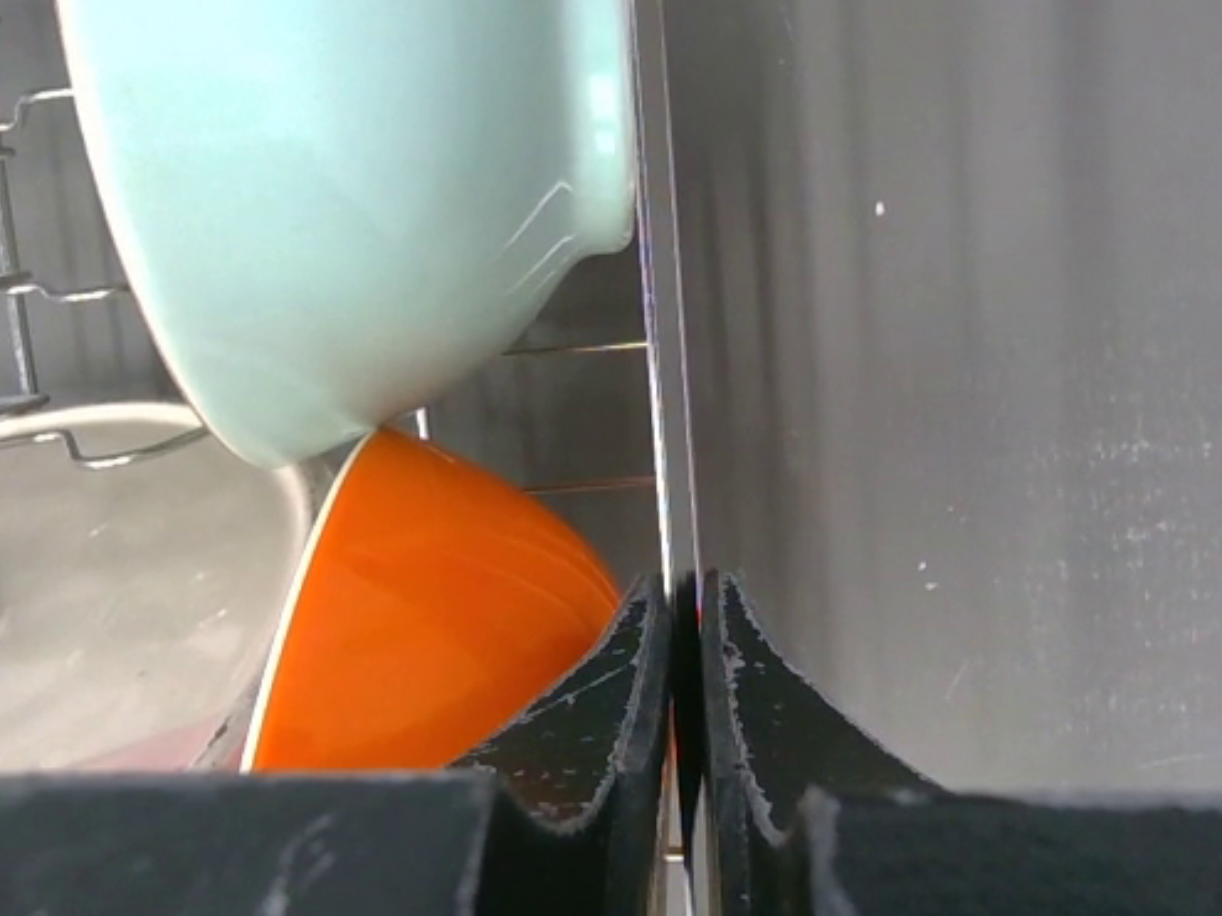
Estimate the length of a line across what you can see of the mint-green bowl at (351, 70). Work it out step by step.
Actual size ~ 6.8 cm
Edges: (95, 166), (633, 140)
Apparent size = sqrt((633 - 95)**2 + (166 - 140)**2) = 539 px
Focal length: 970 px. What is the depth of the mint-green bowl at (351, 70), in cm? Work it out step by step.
Distance = focal length * actual size / apparent size = 970 * 6.8 / 539 = 12.2 cm
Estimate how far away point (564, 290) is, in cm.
23.9
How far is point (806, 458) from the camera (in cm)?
23.2
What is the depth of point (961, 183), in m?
0.217
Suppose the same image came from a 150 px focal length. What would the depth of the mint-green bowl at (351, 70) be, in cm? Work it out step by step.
Distance = focal length * actual size / apparent size = 150 * 6.8 / 539 = 1.9 cm
